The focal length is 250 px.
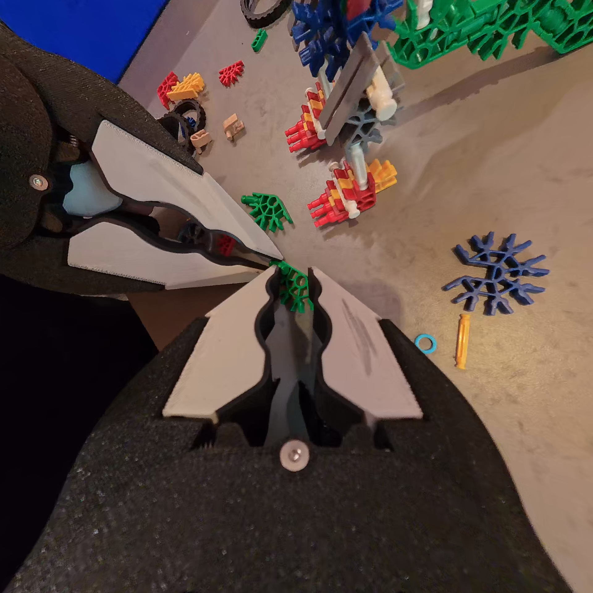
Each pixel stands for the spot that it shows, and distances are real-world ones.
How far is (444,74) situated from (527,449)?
18.9 centimetres

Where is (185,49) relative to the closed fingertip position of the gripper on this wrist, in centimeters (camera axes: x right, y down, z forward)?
(-10.6, -21.8, 8.2)

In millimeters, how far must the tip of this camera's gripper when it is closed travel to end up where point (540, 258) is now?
113

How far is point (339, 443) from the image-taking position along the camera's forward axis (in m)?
0.137

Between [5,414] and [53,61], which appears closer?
[53,61]

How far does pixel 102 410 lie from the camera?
0.625ft

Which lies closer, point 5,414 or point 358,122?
point 358,122

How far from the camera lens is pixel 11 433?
14.7cm

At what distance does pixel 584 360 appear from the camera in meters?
0.101

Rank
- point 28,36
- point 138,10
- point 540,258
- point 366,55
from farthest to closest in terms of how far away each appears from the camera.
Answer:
point 138,10 → point 28,36 → point 540,258 → point 366,55

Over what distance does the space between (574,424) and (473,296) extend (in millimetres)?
62

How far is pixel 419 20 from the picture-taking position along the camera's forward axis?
9.1 cm

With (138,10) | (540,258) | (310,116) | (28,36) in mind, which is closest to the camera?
(540,258)

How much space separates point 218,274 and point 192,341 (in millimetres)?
62

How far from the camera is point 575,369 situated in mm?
101

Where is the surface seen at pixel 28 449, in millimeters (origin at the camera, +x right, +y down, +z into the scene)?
(-162, 92, 150)

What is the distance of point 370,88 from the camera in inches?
3.10

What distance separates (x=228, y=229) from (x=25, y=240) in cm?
8.4

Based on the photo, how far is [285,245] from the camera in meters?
0.166

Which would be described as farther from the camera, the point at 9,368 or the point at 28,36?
the point at 28,36

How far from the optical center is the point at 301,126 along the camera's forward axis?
0.521 ft

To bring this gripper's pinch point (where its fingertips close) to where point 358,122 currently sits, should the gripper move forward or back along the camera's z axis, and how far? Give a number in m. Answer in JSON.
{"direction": "back", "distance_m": 0.062}

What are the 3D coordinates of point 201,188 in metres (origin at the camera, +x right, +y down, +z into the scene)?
(-0.047, -0.053, 0.122)

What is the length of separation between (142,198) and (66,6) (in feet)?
0.875

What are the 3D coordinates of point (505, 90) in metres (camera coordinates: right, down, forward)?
(0.103, -0.101, 0.123)

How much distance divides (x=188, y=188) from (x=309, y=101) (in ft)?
0.288

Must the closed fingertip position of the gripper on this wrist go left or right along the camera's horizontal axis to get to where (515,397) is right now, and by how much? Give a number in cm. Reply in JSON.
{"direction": "right", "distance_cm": 9.5}
